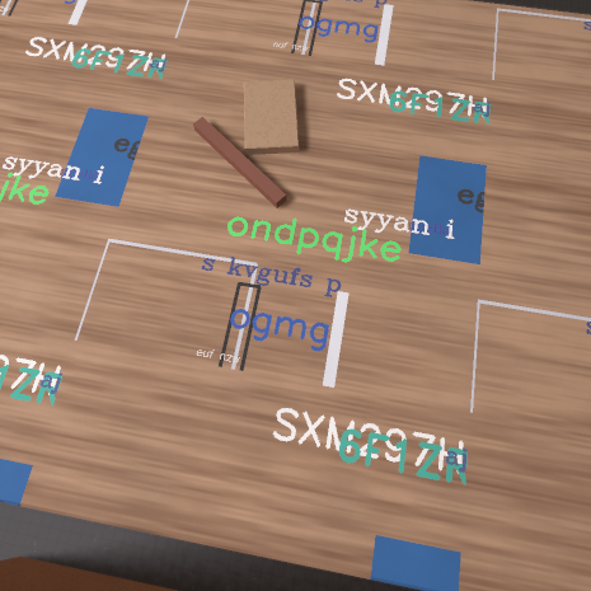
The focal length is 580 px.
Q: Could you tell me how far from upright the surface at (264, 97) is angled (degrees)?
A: 90°.
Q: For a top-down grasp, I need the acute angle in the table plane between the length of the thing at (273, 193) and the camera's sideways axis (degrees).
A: 47°.
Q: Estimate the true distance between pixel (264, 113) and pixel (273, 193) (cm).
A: 8.0 centimeters.
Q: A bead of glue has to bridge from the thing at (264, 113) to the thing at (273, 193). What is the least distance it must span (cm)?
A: 0.5 centimeters.
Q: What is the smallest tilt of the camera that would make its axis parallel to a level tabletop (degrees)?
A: 72°.
